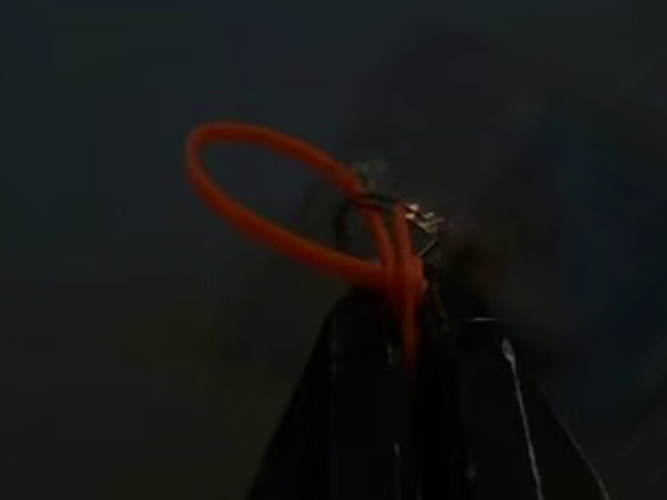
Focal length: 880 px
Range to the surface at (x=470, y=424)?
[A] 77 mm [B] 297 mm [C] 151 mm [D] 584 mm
A
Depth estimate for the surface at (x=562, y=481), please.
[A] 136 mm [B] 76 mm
B
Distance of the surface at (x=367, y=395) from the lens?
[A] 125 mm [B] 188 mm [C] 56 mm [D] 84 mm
D
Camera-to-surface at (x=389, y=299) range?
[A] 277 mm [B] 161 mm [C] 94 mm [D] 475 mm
C
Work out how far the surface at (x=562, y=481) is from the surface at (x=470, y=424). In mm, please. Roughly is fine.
9 mm.
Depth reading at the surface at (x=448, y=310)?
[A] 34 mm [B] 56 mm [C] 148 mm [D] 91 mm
D
